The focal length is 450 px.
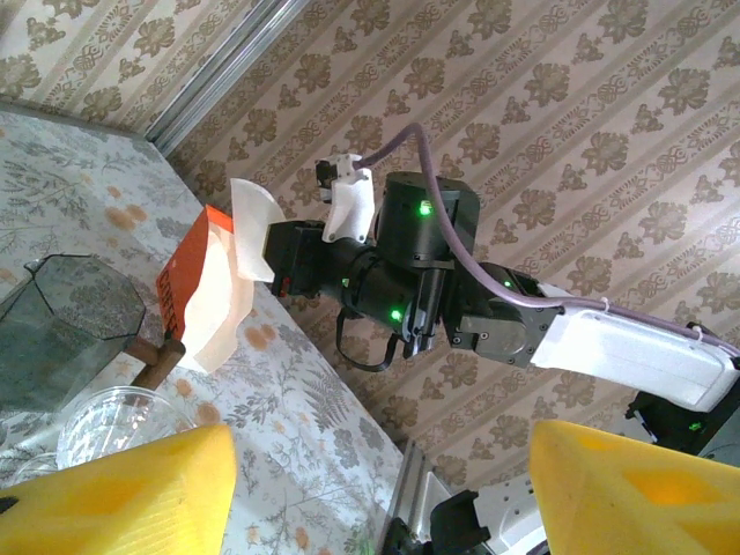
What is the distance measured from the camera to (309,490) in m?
0.529

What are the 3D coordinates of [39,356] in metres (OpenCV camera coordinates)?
(-0.236, 0.055, 0.315)

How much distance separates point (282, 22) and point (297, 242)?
577mm

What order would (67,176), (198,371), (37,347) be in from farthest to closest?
(67,176), (198,371), (37,347)

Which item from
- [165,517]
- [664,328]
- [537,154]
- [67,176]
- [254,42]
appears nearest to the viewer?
[165,517]

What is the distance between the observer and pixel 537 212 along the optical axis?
28.78 inches

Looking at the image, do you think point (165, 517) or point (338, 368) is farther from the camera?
point (338, 368)

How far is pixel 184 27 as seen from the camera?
681 mm

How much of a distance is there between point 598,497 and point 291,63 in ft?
2.772

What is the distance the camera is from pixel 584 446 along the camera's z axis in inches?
3.01

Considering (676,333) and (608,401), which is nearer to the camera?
(676,333)

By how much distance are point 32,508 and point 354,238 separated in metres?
0.335

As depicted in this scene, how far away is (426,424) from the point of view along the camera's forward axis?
82.0cm

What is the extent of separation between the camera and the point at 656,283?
0.707 metres

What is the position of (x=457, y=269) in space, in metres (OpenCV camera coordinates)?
(0.063, -0.006, 0.343)

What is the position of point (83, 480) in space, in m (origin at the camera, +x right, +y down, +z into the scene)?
(-0.045, 0.032, 0.070)

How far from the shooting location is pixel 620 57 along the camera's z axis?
67.5 centimetres

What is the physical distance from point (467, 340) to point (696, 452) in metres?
0.244

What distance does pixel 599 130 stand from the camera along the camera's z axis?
695 mm

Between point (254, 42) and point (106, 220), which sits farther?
point (254, 42)

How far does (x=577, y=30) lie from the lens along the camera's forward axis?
682mm

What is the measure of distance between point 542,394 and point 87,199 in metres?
0.741

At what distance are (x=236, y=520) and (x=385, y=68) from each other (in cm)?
68.3

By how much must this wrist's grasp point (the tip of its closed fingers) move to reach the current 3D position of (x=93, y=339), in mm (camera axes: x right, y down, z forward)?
(-200, 9, 221)

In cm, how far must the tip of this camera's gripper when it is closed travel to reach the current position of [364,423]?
67.8

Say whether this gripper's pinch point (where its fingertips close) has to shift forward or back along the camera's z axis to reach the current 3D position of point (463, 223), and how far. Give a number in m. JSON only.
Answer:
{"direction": "forward", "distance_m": 0.236}

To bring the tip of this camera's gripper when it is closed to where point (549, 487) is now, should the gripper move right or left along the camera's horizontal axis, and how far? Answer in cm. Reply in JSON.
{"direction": "right", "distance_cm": 3.1}
